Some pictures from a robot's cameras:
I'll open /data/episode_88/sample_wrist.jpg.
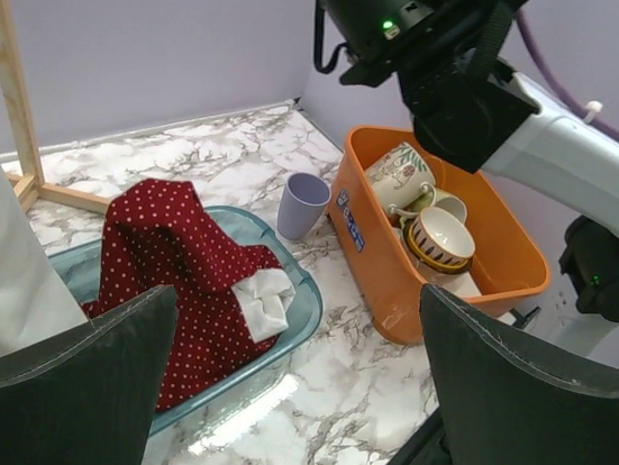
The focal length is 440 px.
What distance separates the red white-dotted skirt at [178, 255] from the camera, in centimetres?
Approximately 48.8 centimetres.

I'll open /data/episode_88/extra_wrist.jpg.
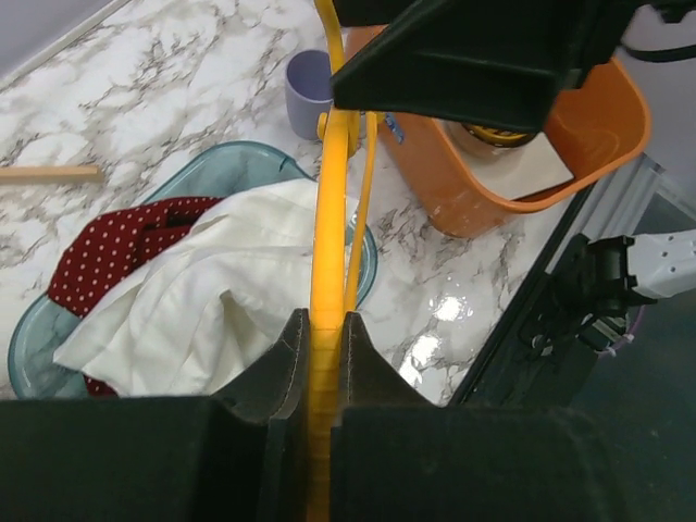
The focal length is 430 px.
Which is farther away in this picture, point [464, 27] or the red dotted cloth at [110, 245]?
The red dotted cloth at [110, 245].

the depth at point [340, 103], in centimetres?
Approximately 16.3 centimetres.

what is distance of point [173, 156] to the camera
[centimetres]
Approximately 56.9 centimetres.

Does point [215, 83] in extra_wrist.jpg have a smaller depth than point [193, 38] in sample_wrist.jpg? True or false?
True.

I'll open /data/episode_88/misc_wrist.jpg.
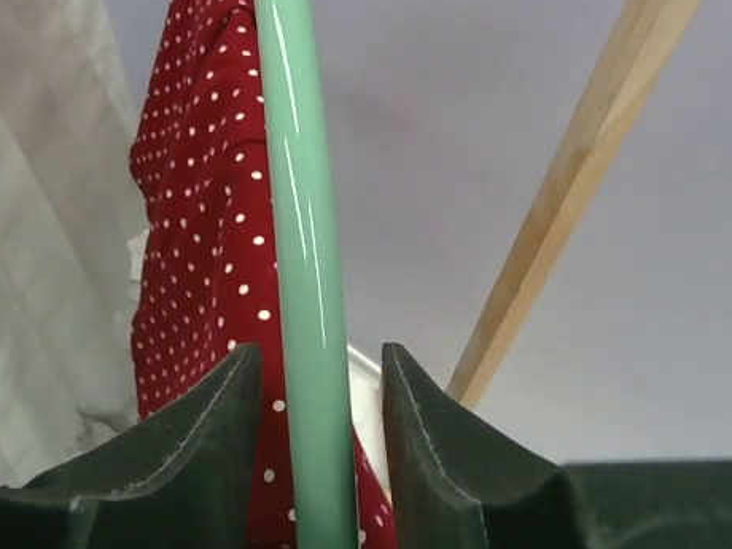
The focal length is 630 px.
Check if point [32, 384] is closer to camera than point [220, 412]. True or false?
False.

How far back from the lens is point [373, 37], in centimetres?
Approximately 46.4 centimetres.

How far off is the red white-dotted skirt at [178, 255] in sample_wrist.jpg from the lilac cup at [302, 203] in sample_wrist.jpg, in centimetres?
Approximately 26.9 centimetres.

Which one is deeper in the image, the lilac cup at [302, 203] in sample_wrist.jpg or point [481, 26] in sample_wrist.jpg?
The lilac cup at [302, 203] in sample_wrist.jpg.

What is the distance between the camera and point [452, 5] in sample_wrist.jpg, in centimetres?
Approximately 23.1 centimetres.

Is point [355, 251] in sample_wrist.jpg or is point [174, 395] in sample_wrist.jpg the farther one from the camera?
Point [355, 251] in sample_wrist.jpg.

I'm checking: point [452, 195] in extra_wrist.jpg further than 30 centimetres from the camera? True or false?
True.

